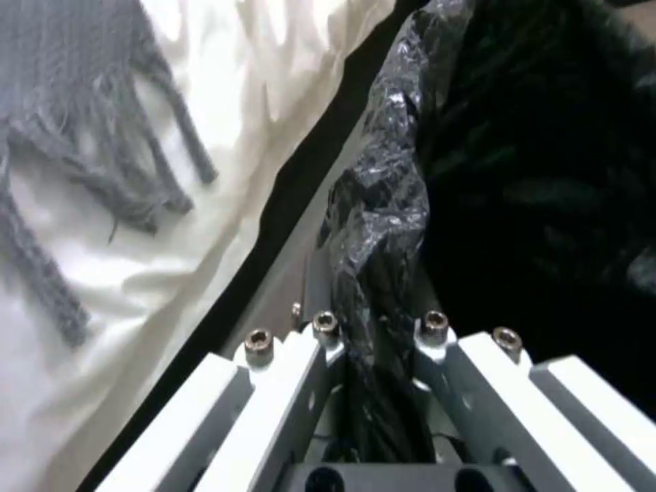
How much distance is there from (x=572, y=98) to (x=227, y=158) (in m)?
0.267

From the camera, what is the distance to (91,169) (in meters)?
0.225

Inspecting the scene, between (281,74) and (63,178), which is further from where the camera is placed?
(281,74)

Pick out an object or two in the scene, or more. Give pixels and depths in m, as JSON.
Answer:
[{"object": "black bag", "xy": [382, 225], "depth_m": 0.097}]

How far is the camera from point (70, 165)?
216 millimetres

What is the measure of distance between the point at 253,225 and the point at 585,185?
0.963 ft

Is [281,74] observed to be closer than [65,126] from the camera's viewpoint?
No

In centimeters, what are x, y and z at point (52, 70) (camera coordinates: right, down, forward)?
(-17.6, -8.4, 21.2)

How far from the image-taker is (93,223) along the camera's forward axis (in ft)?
0.762

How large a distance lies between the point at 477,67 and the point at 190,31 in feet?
0.794

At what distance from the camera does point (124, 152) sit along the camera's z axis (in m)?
0.243

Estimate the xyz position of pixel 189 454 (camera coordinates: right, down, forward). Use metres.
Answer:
(-0.026, 0.030, 0.064)

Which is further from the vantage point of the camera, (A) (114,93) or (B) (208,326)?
(B) (208,326)

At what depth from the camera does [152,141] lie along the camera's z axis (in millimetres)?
262

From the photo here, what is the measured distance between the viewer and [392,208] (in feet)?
0.334

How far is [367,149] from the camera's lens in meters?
0.112

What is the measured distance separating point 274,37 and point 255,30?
3.0 cm

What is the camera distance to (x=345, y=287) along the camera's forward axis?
3.70 inches
